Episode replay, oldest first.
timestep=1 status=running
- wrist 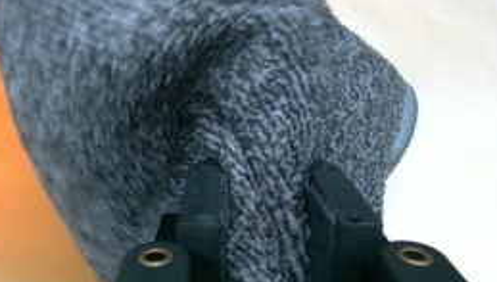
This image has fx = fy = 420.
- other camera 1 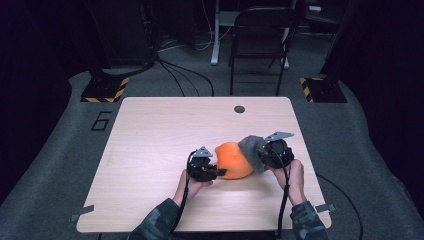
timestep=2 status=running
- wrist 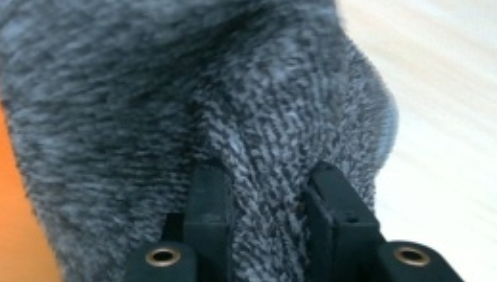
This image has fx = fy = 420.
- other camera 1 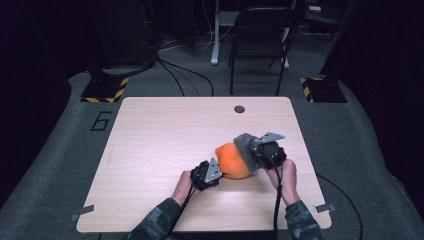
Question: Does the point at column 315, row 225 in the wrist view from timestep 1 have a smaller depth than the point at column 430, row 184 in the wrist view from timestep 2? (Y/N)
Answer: Y

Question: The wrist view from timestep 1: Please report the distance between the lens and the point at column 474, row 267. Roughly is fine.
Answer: 226 mm

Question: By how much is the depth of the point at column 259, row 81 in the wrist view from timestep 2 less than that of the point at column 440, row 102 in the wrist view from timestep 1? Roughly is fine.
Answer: 187 mm

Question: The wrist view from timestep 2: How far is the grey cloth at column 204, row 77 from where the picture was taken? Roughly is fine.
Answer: 89 mm

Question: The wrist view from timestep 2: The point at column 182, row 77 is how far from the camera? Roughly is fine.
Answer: 87 mm

